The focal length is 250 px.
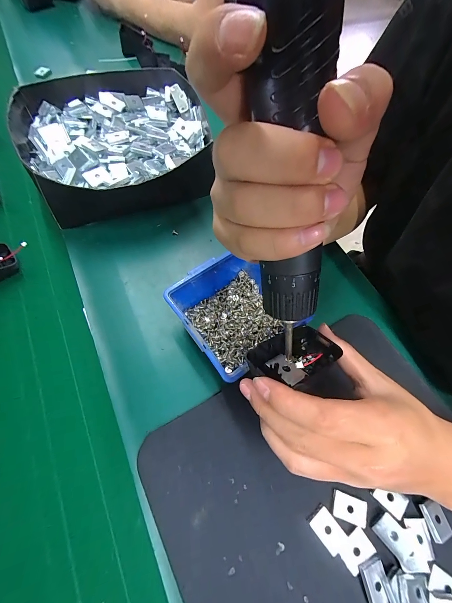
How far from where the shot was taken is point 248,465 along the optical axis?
0.809 ft

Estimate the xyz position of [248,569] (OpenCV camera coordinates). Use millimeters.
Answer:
(18, 220, 215)

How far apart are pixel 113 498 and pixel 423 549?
281 millimetres

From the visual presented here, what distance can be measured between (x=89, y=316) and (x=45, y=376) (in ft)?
0.27

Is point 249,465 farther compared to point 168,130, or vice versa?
point 168,130

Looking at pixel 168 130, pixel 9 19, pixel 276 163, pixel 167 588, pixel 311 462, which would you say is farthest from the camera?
pixel 9 19

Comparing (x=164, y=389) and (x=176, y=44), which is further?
(x=176, y=44)

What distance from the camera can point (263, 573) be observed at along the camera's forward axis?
0.21 meters

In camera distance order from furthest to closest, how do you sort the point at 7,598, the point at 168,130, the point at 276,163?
1. the point at 168,130
2. the point at 7,598
3. the point at 276,163

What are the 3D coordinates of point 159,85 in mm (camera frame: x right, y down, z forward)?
(-106, -345, 397)

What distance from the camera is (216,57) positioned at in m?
0.08

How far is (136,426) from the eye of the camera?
255mm

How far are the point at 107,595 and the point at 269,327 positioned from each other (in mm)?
265

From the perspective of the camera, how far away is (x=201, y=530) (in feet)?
0.73

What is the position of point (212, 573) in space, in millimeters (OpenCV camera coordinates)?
(-11, 219, 212)

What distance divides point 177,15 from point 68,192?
1.836ft

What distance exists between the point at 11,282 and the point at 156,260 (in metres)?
0.17

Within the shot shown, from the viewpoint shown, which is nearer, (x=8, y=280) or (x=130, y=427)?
(x=130, y=427)

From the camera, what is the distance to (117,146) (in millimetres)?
328

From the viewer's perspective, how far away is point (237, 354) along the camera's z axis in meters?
0.27

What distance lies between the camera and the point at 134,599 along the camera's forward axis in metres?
0.22

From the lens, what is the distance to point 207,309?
29.8 cm

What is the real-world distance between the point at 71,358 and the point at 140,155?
0.27 m
